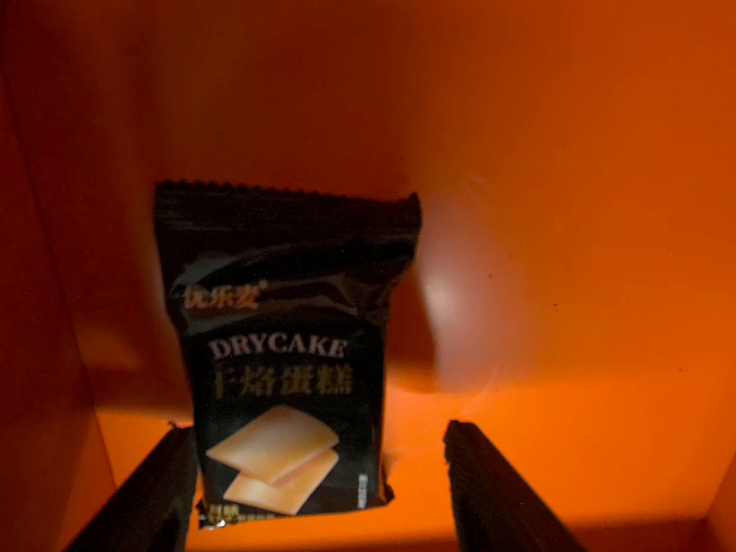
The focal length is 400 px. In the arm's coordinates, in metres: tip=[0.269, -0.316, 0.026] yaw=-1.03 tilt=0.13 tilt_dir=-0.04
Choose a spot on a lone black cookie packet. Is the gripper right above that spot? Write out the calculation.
Lone black cookie packet: at (282, 334)
Going straight down, the gripper lands at: (322, 444)
Error right in the image ≈ -0.008 m
Error up in the image ≈ 0.029 m
Image right, in the arm's axes = (cos(yaw), sin(yaw)) = (cos(-1.03), sin(-1.03)) = (0.515, -0.857)
Image up, in the arm's axes = (-sin(yaw), cos(yaw)) = (0.857, 0.515)
Move = error right · image right + error up · image up = -0.008 · (0.515, -0.857) + 0.029 · (0.857, 0.515) = (0.021, 0.022) m
Target = tip + move = (0.269, -0.316) + (0.021, 0.022) = (0.290, -0.294) m
Length of the move = √(0.021² + 0.022²) = 0.030 m
Lined up (within 0.02 m)? 0.030 ≥ 0.02, so no
